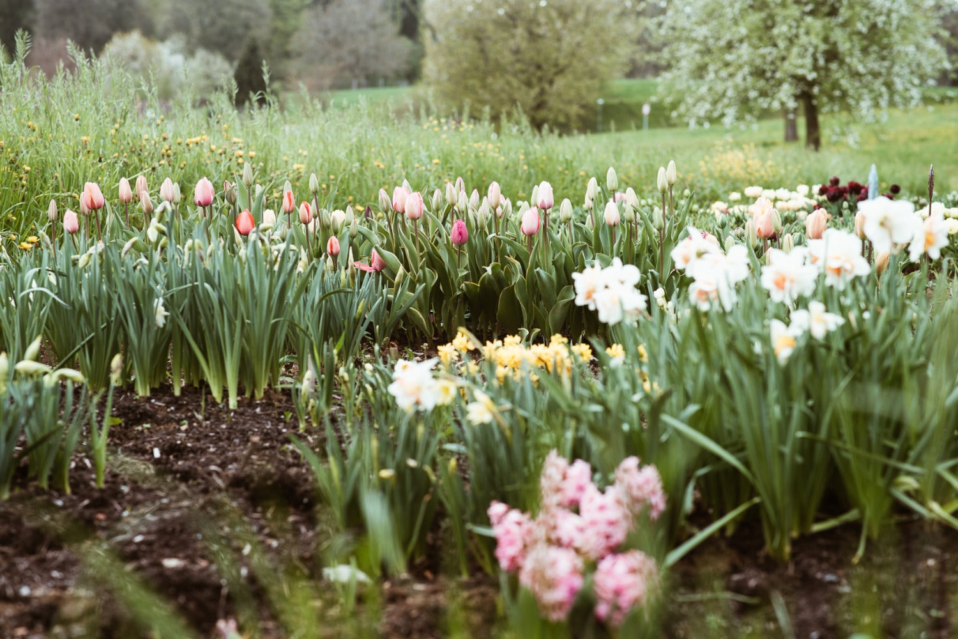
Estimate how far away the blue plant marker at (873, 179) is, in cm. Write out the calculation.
Opposite edges: (873, 163), (872, 199)
True size parallel to the image plane ≈ 17.0 cm
Size in pixels = √((873 − 872)² + (199 − 163)²) = 36 px
Focal length ≈ 780 px
Distance = focal length × true size / size in pixels = 780 × 17.0 / 36 = 368.3 cm
